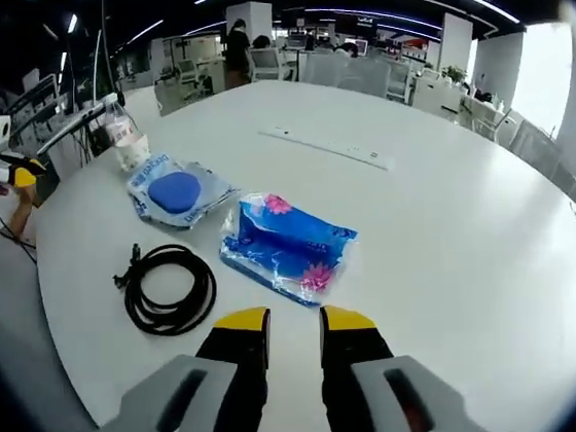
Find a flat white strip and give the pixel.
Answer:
(326, 147)

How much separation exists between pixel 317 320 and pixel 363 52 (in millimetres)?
3465

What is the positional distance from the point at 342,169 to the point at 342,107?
0.396 m

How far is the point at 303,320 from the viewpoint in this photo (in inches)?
7.53

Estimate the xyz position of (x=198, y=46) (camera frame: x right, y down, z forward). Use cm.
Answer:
(-204.3, -378.2, 346.5)

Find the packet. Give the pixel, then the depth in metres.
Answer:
(287, 243), 0.223 metres

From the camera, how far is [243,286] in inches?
8.57

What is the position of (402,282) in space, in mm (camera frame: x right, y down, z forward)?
(129, 76, 214)

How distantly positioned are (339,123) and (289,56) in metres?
3.387

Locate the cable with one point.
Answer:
(168, 288)

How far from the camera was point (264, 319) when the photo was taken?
0.090 meters

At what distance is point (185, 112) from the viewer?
26.18 inches

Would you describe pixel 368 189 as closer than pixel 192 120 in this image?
Yes

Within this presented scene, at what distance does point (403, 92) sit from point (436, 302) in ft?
10.026

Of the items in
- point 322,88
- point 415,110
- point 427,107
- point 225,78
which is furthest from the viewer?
point 225,78

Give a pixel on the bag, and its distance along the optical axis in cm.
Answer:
(176, 192), 30.1 cm

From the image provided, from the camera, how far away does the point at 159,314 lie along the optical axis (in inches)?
6.87

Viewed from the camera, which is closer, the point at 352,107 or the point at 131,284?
the point at 131,284

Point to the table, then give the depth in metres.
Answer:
[443, 237], 0.257 metres

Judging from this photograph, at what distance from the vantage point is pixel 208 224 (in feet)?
0.911

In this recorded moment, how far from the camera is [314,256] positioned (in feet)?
0.701

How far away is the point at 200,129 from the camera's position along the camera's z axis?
0.531 m
